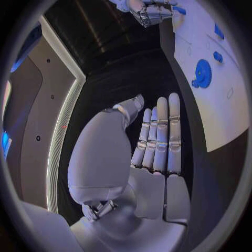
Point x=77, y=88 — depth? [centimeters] 137 cm
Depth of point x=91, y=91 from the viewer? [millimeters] 1224 mm
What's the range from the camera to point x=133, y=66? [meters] 0.94 m
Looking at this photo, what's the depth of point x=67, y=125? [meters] 1.27 m
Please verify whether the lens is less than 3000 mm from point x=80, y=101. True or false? true
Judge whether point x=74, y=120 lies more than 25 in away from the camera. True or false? true
